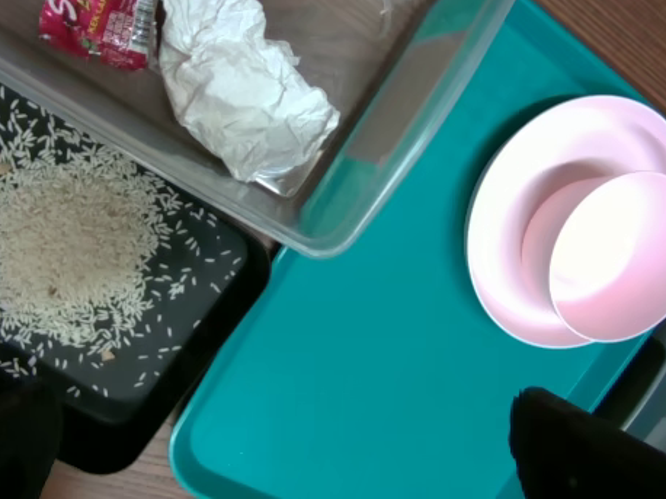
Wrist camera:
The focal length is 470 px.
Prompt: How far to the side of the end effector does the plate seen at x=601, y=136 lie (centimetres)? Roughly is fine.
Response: Something like 23 centimetres to the right.

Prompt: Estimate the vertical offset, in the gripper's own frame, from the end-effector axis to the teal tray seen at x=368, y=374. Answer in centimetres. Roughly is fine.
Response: The gripper's vertical error to the teal tray seen at x=368, y=374, expressed in its own frame, is 18 centimetres down.

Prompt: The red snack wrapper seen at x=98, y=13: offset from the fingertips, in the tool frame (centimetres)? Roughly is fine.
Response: Shift 10 centimetres to the left, 7 centimetres up and 22 centimetres forward.

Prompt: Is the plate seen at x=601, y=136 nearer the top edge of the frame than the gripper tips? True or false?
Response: True.

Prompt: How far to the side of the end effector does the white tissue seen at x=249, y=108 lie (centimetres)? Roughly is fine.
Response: Something like 2 centimetres to the left.

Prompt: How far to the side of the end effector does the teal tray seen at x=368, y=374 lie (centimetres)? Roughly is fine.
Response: Something like 6 centimetres to the right.

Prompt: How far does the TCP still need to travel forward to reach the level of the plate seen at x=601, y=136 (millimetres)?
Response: Approximately 267 millimetres.

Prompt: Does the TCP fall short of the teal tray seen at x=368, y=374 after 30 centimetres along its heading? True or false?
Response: False.

